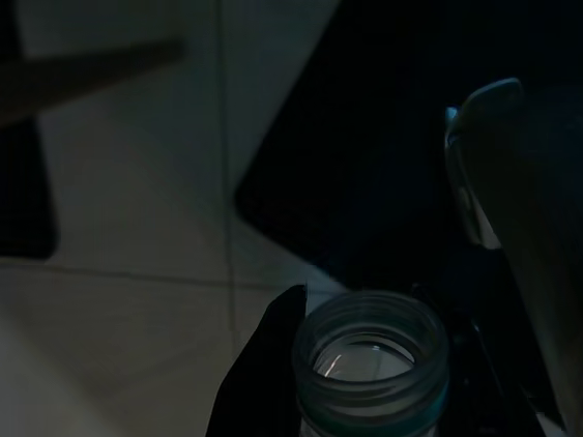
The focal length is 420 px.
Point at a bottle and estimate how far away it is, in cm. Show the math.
Position in the image: (346, 388)
Endpoints: (297, 394), (446, 394)
Size in pixels = 446 - 297 = 149 px
Actual size: about 2.5 cm
Distance from the camera = focal length * actual size / size in pixels = 420 * 2.5 / 149 = 7.0 cm
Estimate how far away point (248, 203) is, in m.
0.587
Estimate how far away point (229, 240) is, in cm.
61.6
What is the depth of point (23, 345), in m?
0.826
